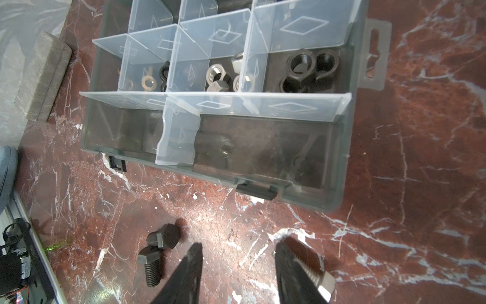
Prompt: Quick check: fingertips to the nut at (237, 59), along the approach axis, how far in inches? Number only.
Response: 5.3

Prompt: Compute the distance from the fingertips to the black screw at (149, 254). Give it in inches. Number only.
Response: 6.2

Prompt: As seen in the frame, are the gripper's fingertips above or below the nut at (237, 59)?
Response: below

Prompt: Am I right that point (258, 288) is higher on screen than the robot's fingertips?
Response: no

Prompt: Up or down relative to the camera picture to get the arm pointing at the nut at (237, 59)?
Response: up

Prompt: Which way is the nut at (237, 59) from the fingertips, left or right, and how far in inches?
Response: 0.1 to the right

